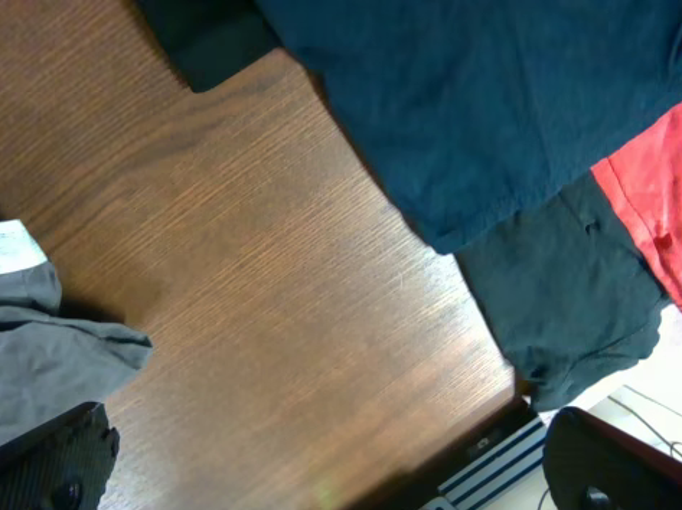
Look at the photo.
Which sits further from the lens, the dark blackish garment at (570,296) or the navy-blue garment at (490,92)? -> the dark blackish garment
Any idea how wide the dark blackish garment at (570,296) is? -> 11.9 cm
